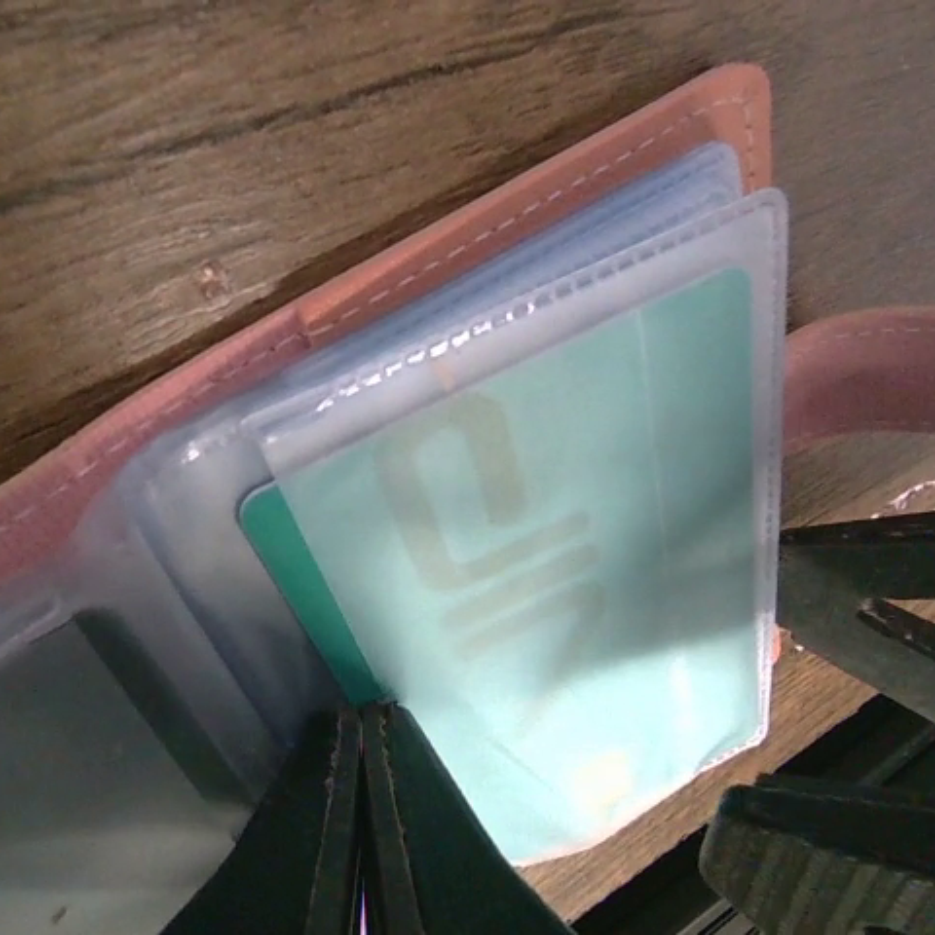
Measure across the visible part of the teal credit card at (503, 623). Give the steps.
Real span ≈ 5.4 cm
Opposite edges: (350, 699), (756, 500)
Apparent span = √((756 − 350)² + (699 − 500)²) = 452 px
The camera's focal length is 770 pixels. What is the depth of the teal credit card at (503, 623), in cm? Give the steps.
Distance = focal length × real span / apparent span = 770 × 5.4 / 452 = 9.2 cm
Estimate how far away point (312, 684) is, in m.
0.084
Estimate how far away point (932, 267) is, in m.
0.119
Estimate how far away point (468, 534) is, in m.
0.079
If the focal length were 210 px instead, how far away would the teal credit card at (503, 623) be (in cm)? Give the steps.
Distance = focal length × real span / apparent span = 210 × 5.4 / 452 = 2.5 cm
